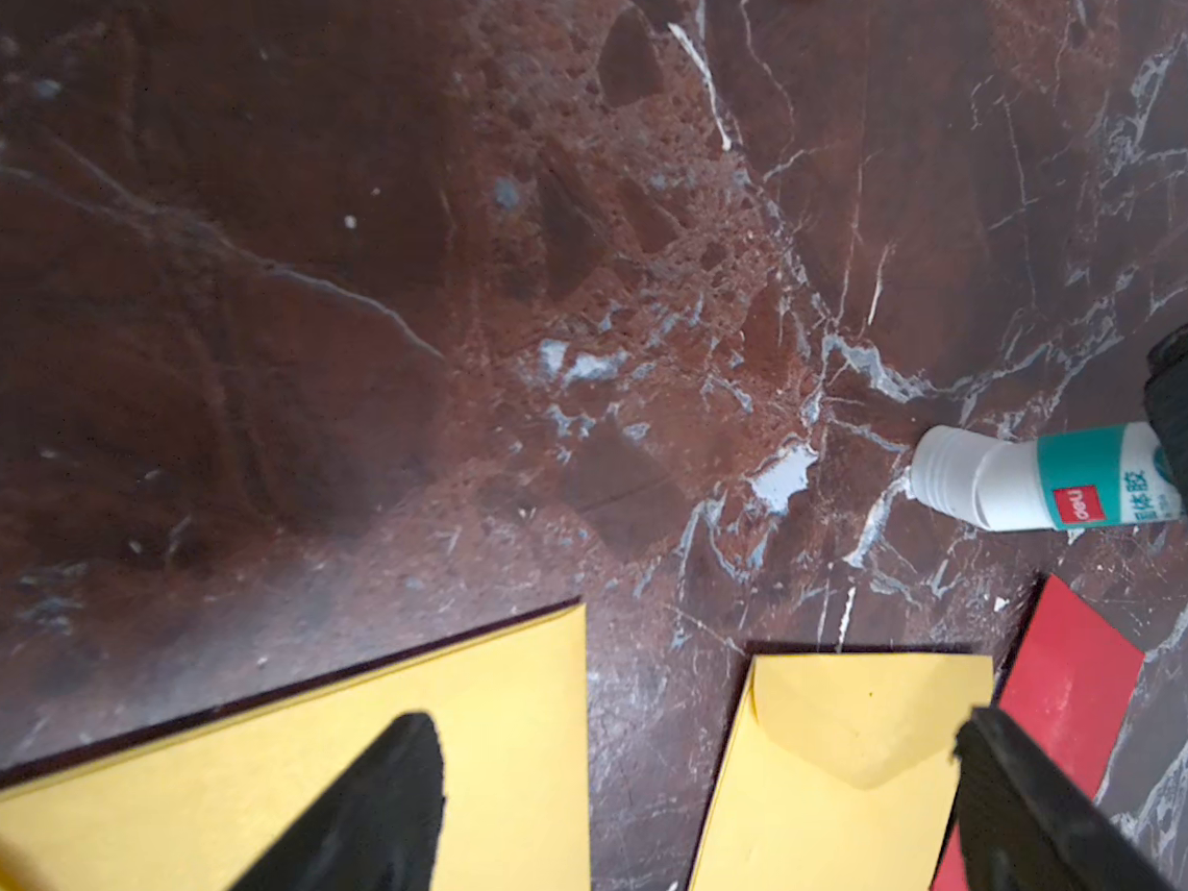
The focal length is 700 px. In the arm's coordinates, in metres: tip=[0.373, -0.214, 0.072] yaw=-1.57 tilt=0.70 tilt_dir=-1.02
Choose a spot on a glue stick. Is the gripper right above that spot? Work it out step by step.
Glue stick: pixel (1099, 480)
Spot straight below the gripper: (530, 584)
Gap right in the image ≈ 0.126 m
Gap up in the image ≈ 0.010 m
Image right, in the arm's axes = (cos(yaw), sin(yaw)) = (cos(-1.57), sin(-1.57)) = (0.001, -1.000)
Image up, in the arm's axes = (-sin(yaw), cos(yaw)) = (1.000, 0.001)
Move = gap right · image right + gap up · image up = 0.126 · (0.001, -1.000) + 0.010 · (1.000, 0.001) = (0.010, -0.126) m
Goal = tip + move = (0.373, -0.214) + (0.010, -0.126) = (0.383, -0.340) m
Distance to move = √(0.010² + (-0.126)²) = 0.126 m
Lined up (within 0.02 m)? 0.126 ≥ 0.02, so no
